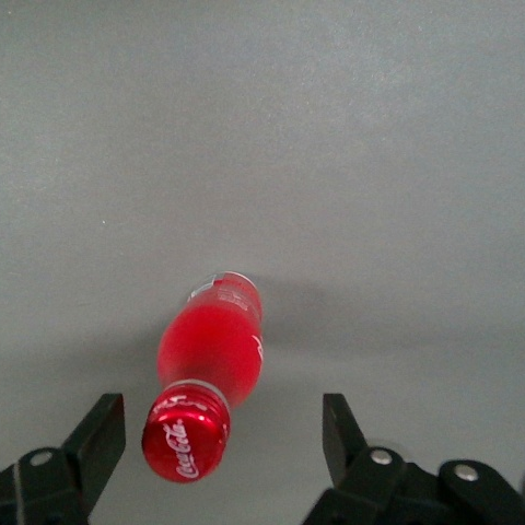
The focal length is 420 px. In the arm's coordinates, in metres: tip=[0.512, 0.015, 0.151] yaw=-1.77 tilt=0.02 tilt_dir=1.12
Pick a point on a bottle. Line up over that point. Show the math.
Bottle: pixel (208, 360)
Spot straight below the gripper: (218, 407)
Gap right in the picture ≈ -0.004 m
Gap up in the picture ≈ 0.015 m
Picture right, in the arm's axes = (cos(yaw), sin(yaw)) = (cos(-1.77), sin(-1.77)) = (-0.198, -0.980)
Picture up, in the arm's axes = (-sin(yaw), cos(yaw)) = (0.980, -0.198)
Move = gap right · picture right + gap up · picture up = -0.004 · (-0.198, -0.980) + 0.015 · (0.980, -0.198) = (0.015, 0.001) m
Target = tip + move = (0.512, 0.015) + (0.015, 0.001) = (0.527, 0.016) m
Length of the move = √(0.015² + 0.001²) = 0.015 m
Already lined up (within 0.02 m)? 0.015 < 0.02, so yes
